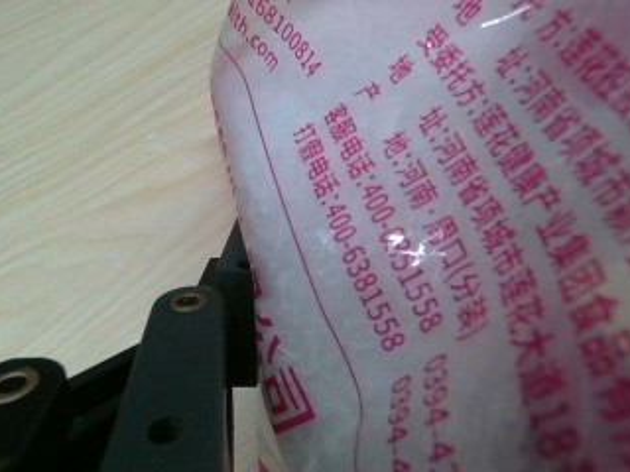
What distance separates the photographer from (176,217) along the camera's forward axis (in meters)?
0.159

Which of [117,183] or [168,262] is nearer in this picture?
[168,262]

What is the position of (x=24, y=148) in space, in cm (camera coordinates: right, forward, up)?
(-12.6, 18.4, 3.8)

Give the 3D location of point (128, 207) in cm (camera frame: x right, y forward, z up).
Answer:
(-7.1, 16.3, 1.1)

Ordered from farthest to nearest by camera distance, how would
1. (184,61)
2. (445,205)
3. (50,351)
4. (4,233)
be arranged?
1. (184,61)
2. (4,233)
3. (50,351)
4. (445,205)

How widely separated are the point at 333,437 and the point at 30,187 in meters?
0.164

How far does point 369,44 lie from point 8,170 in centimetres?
16.7

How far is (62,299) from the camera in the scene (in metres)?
0.145

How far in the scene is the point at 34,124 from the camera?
0.191m

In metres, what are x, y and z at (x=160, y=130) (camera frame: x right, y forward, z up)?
(-0.066, 0.183, 0.045)

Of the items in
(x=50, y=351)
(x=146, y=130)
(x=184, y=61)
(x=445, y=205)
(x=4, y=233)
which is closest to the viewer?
(x=445, y=205)

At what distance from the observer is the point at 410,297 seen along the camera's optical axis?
73mm

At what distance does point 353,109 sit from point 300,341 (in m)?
0.047

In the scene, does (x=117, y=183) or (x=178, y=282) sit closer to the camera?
(x=178, y=282)

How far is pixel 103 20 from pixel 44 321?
17.2 centimetres

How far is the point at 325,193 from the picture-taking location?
8.6 cm

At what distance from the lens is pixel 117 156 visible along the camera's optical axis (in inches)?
6.98

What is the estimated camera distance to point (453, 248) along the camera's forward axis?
0.229 feet

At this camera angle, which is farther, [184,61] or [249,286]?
[184,61]

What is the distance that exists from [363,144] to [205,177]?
3.89 inches

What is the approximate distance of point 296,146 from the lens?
9.1 centimetres

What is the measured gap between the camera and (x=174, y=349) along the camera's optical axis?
6.3 centimetres

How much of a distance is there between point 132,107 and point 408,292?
0.168 metres
